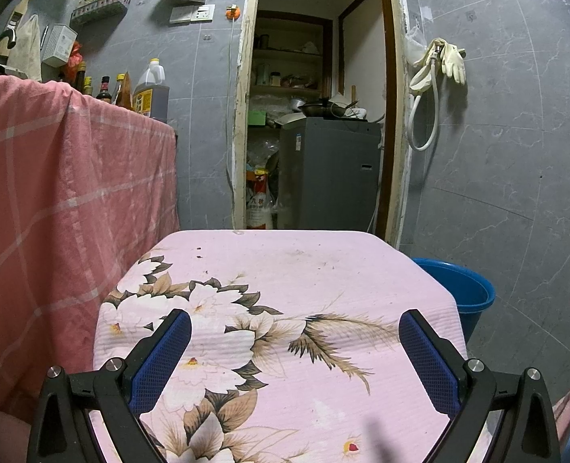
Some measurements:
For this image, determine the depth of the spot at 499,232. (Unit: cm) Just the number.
62.8
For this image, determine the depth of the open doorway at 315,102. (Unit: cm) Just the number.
144.4
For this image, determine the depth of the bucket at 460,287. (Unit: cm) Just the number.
50.5
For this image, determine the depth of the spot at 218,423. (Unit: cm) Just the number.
12.9
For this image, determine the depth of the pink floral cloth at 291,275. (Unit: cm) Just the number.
33.7
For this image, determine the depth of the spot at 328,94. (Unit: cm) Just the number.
199.0
